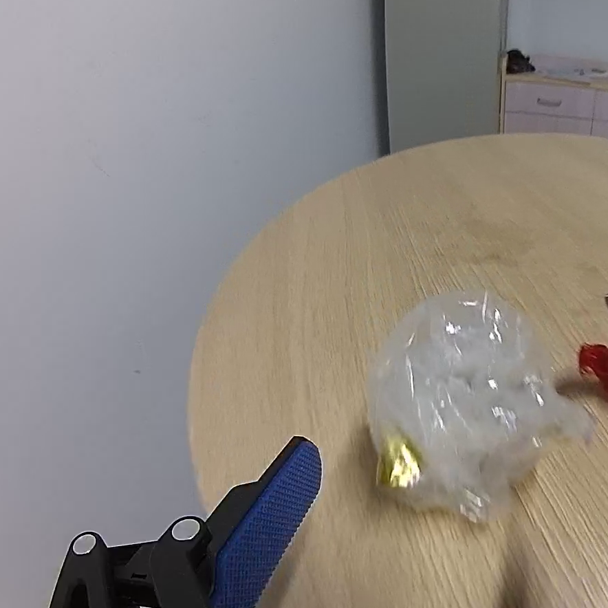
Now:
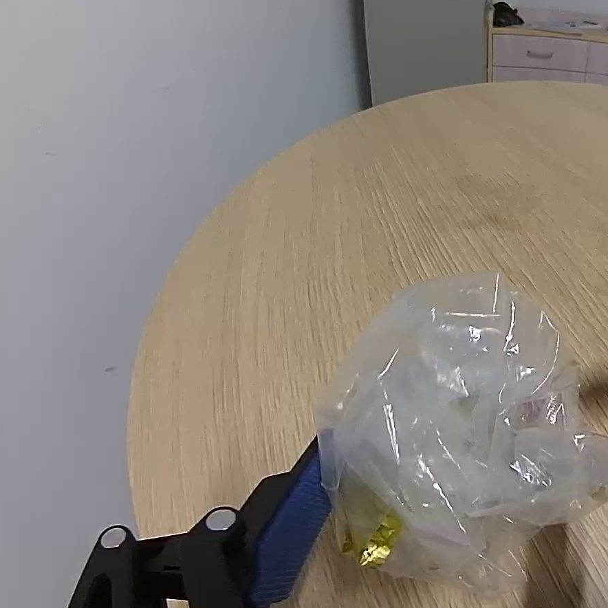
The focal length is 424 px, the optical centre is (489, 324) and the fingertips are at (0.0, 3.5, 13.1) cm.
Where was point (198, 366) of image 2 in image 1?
[254, 358]
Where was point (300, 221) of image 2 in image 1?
[336, 250]
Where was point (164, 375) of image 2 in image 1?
[222, 365]
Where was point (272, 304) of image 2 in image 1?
[315, 313]
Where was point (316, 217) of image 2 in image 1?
[350, 248]
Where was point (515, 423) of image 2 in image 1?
[501, 391]
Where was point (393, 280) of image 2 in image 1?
[415, 300]
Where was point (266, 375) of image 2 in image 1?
[313, 365]
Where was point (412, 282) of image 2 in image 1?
[428, 298]
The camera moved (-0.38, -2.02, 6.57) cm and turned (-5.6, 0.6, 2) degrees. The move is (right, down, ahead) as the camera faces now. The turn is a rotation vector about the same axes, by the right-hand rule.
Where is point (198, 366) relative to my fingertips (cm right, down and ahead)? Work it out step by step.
Same point in image 1: (254, 358)
Lens distortion: too large to triangulate
Depth ≈ 19.5 cm
Right of the camera ≈ -16.2 cm
Down from the camera ≈ 2.3 cm
From the fingertips = (right, down, depth) − fingertips = (-16.2, 2.3, 19.5) − (0.0, 3.5, 13.1) = (-16.2, -1.2, 6.4) cm
Between the fingers? no
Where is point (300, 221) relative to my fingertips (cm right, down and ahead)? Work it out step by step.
Same point in image 1: (336, 250)
Lens distortion: too large to triangulate
Depth ≈ 29.5 cm
Right of the camera ≈ -14.5 cm
Down from the camera ≈ -7.9 cm
From the fingertips = (right, down, depth) − fingertips = (-14.5, -7.9, 29.5) − (0.0, 3.5, 13.1) = (-14.5, -11.4, 16.4) cm
Between the fingers? no
